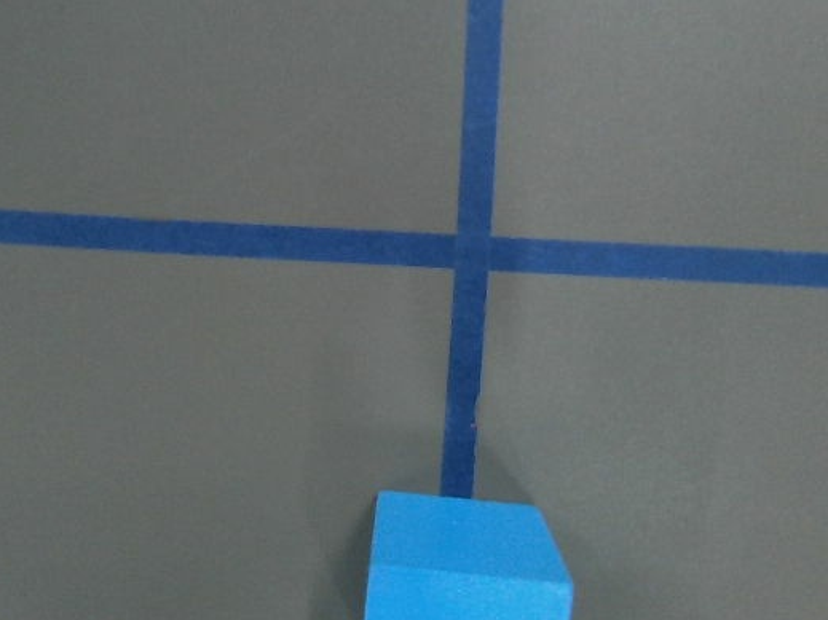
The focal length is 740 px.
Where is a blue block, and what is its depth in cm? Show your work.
Location: (469, 580)
Endpoints: (368, 574), (572, 593)
Size in pixels = sqrt((572 - 368)**2 + (593 - 574)**2) = 205 px
Physical size ~ 4.6 cm
Distance = focal length * physical size / size in pixels = 740 * 4.6 / 205 = 16.6 cm
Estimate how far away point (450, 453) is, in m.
0.221
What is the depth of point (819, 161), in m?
0.208
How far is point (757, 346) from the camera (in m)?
0.214
